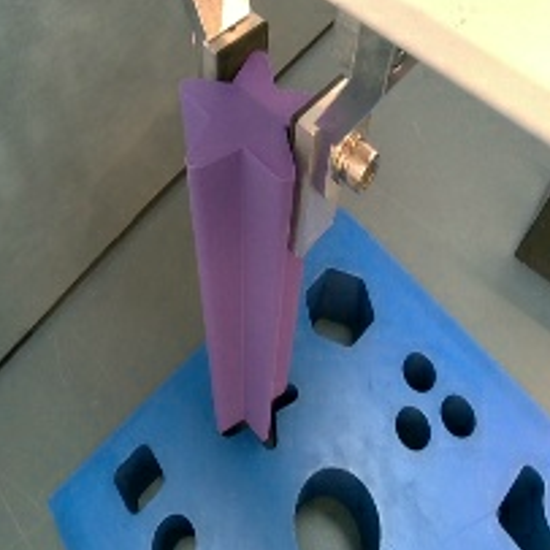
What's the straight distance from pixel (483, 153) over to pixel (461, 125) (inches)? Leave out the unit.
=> 1.2
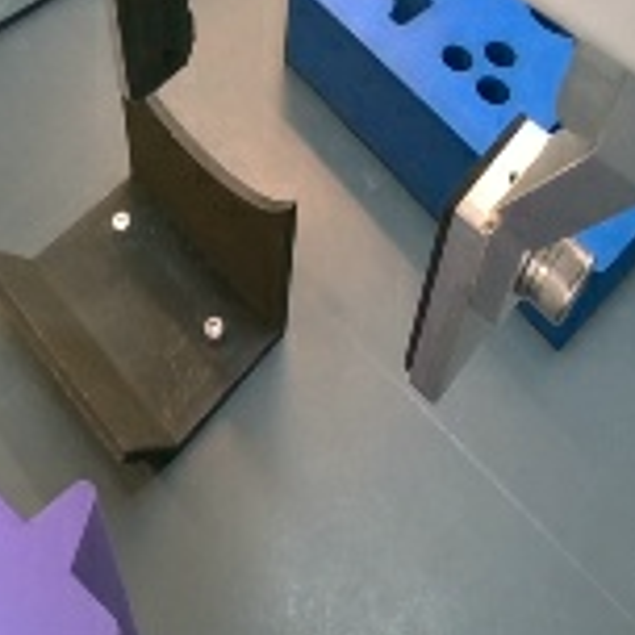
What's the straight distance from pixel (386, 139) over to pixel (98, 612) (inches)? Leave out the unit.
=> 12.2
